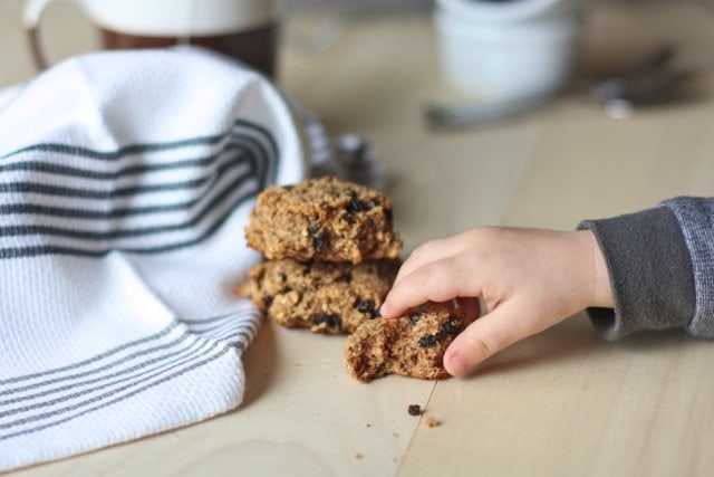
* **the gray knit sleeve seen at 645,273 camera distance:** 22.2 inches
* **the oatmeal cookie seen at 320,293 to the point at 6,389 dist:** 5.3 inches
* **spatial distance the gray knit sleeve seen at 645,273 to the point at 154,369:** 7.9 inches
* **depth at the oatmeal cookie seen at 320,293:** 23.2 inches
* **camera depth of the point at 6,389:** 21.8 inches
